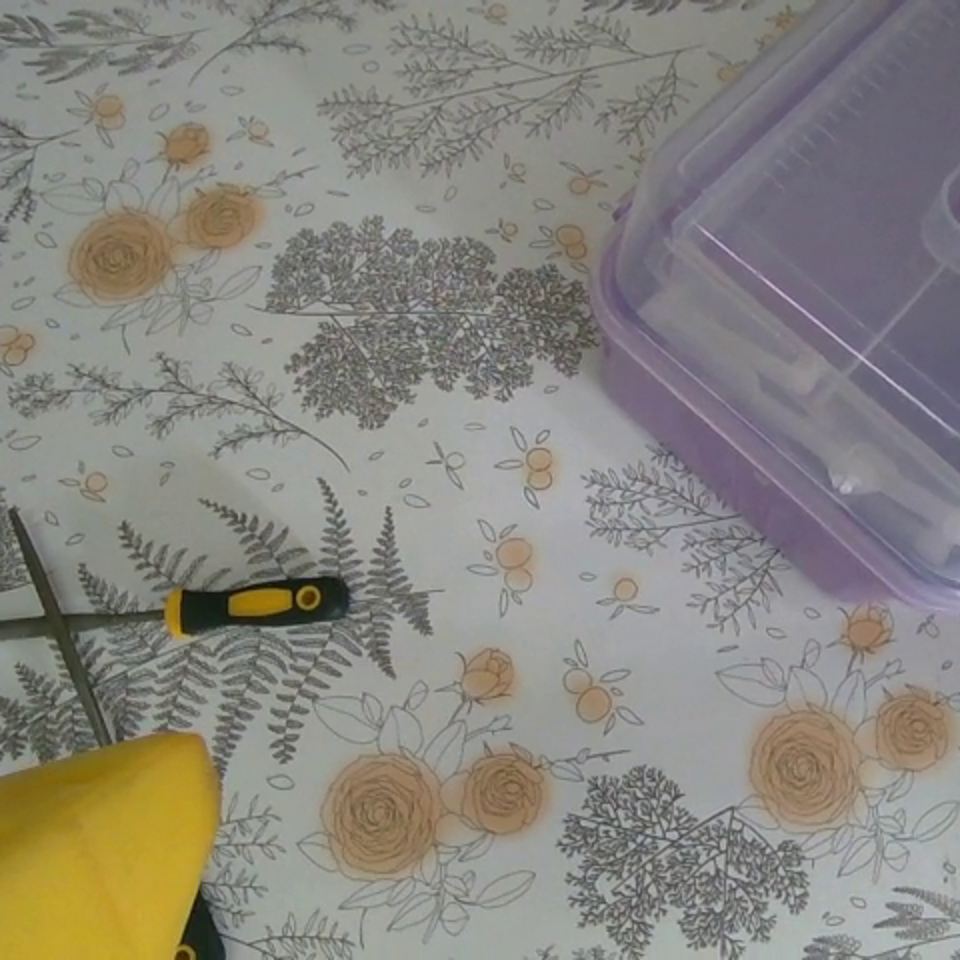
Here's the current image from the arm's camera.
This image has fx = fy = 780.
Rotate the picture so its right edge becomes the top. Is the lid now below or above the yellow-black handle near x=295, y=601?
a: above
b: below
a
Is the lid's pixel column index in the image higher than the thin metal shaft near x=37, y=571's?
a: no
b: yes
b
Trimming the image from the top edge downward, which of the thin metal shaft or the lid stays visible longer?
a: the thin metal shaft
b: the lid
a
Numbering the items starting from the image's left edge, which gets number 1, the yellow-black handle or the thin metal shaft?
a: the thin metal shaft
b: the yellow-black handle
a
